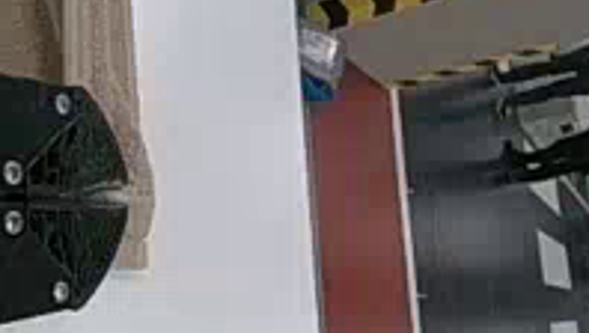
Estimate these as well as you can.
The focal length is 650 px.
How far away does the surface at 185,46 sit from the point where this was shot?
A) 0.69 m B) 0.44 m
B

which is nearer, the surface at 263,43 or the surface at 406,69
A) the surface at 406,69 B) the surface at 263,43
B

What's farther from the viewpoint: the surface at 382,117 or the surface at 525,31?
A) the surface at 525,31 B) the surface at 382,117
B

